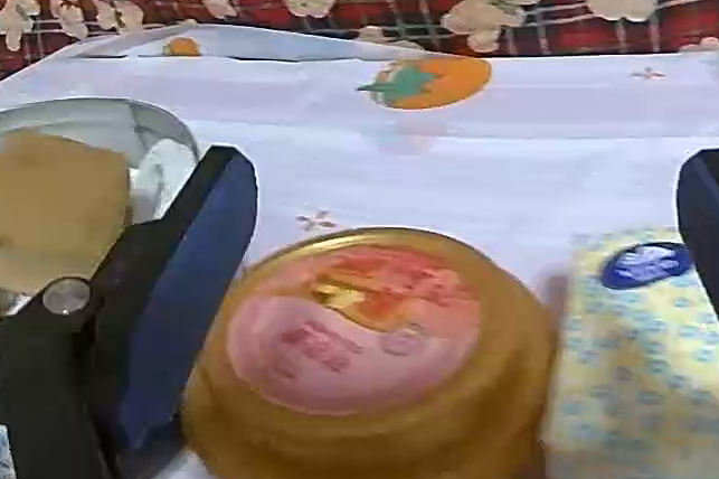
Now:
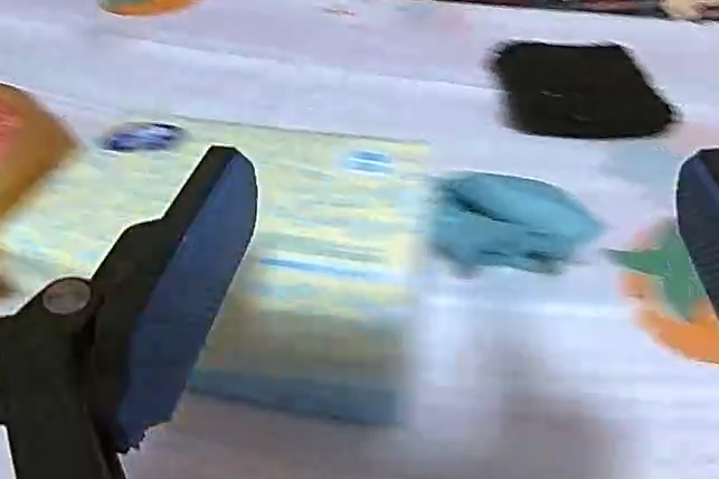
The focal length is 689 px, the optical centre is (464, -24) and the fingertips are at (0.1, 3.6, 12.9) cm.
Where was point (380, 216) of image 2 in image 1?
out of view
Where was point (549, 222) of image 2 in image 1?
out of view
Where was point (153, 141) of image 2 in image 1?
[667, 266]
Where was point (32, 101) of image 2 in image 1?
[449, 243]
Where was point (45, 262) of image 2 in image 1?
[633, 453]
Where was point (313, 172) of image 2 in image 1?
out of view
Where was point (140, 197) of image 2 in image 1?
[712, 339]
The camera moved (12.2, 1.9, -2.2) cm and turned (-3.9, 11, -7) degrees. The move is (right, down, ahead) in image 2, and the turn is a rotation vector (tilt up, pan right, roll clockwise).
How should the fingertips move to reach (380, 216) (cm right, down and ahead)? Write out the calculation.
Match in image 1: out of view, so can't triangulate
Depth by eye: about 19.4 cm
Right of the camera: about -2.5 cm
Down from the camera: about 7.1 cm
Offset = (right, down, depth) - fingertips = (-2.5, 7.1, 19.4) - (0.1, 3.6, 12.9) = (-2.6, 3.5, 6.5) cm
If I closed now, would that point be between the fingertips? no
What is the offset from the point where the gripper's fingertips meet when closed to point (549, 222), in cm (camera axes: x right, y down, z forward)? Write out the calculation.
Match in image 1: out of view, so can't triangulate
Depth by eye: about 24.2 cm
Right of the camera: about 3.2 cm
Down from the camera: about 9.1 cm
Offset = (right, down, depth) - fingertips = (3.2, 9.1, 24.2) - (0.1, 3.6, 12.9) = (3.1, 5.5, 11.3) cm
If I closed now, would that point be between the fingertips? no
